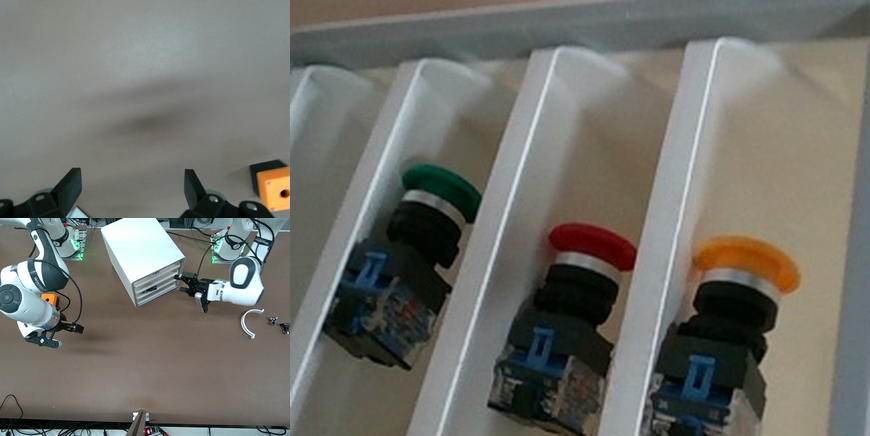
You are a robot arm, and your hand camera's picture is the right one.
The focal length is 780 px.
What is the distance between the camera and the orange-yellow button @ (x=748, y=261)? 25.6 centimeters
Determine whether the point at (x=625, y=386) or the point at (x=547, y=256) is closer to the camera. the point at (x=625, y=386)
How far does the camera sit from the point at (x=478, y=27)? 31.8 centimeters
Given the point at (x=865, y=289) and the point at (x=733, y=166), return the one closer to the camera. the point at (x=865, y=289)
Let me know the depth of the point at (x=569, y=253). 29.9 centimeters
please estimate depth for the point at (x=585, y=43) 30.4 centimeters
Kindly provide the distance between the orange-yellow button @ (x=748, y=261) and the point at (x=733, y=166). 4.1 centimeters
